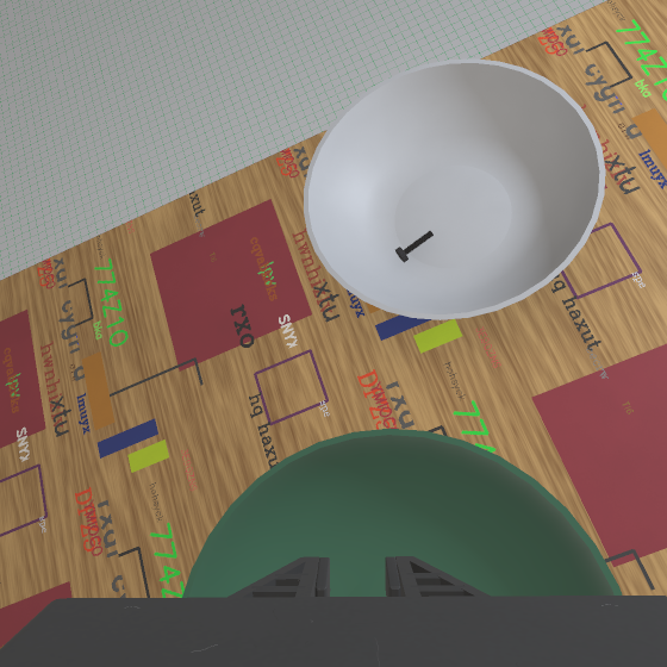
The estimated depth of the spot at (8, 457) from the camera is 43 cm.
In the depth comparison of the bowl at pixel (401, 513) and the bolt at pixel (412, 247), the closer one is the bowl.
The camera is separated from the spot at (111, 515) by 40 cm.
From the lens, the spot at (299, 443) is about 38 cm away.
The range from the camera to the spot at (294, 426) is 39 cm.
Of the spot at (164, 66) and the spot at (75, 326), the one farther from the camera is the spot at (164, 66).
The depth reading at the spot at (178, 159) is 139 cm.
